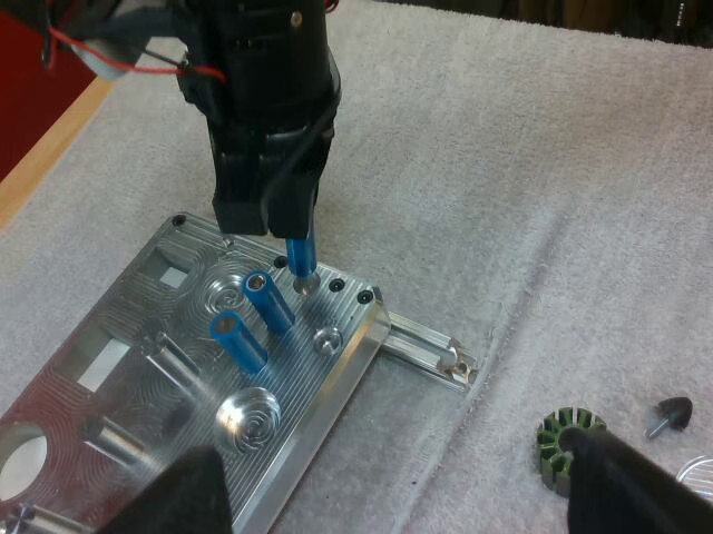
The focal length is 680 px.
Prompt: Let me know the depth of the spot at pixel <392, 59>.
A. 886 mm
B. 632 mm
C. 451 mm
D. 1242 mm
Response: B

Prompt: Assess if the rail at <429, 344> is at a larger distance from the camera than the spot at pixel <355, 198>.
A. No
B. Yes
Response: A

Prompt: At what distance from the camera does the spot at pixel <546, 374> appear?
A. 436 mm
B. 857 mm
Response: A

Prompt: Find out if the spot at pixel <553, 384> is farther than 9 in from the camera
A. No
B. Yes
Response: B

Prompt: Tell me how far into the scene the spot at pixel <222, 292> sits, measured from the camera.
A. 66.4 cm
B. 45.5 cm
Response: B

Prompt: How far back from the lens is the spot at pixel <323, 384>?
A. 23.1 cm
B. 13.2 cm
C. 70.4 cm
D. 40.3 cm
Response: D

